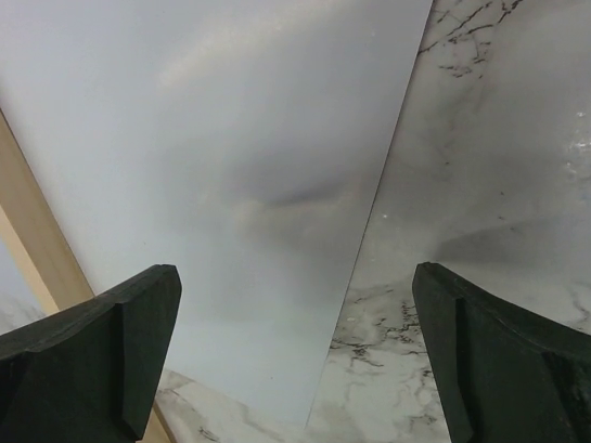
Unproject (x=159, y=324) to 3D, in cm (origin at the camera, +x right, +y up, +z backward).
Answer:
(-4.2, -3.2, -13.3)

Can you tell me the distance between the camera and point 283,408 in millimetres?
229

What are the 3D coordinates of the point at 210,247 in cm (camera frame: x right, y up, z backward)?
(-3.8, -1.2, -19.7)

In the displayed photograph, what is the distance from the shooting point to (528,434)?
72 millimetres

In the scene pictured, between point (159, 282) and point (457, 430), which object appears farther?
point (159, 282)

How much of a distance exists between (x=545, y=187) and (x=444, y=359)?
0.064 meters

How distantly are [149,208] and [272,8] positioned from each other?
107mm

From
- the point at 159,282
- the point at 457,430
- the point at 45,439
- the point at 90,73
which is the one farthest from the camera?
the point at 90,73

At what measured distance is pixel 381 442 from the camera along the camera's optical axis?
0.212m

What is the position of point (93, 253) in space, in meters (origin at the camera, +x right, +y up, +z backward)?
(-0.107, -0.017, -0.229)

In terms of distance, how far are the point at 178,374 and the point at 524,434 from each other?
0.705 ft

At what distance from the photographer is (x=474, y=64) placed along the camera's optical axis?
12.5cm

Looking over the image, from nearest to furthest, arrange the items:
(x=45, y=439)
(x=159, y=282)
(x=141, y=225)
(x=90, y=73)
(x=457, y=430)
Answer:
1. (x=45, y=439)
2. (x=457, y=430)
3. (x=159, y=282)
4. (x=90, y=73)
5. (x=141, y=225)

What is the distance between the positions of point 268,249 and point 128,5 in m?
0.109

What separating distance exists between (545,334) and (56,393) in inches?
3.72

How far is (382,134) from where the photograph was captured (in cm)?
14.4

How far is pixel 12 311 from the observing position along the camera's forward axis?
0.291m

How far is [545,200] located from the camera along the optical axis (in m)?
0.134

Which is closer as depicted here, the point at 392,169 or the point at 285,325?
the point at 392,169

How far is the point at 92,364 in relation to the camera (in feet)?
0.308

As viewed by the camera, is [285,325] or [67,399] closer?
[67,399]

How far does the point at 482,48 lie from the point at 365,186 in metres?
0.058

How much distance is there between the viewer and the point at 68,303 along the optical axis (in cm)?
23.0
